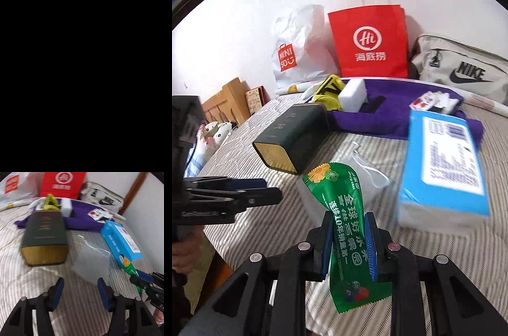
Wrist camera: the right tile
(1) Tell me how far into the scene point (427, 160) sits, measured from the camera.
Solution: 13.8 cm
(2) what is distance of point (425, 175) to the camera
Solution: 12.8 cm
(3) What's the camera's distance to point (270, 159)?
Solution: 24.3 cm
